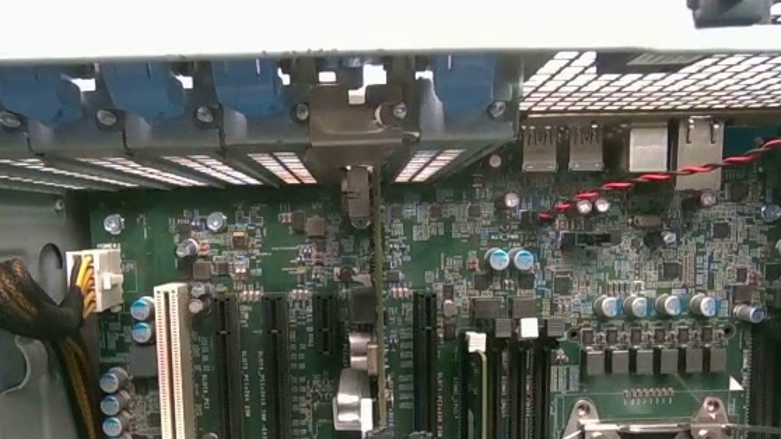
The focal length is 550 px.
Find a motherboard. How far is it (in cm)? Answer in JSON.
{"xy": [559, 350], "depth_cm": 22.3}
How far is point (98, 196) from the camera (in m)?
0.222
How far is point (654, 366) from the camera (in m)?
0.230
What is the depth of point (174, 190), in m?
0.223
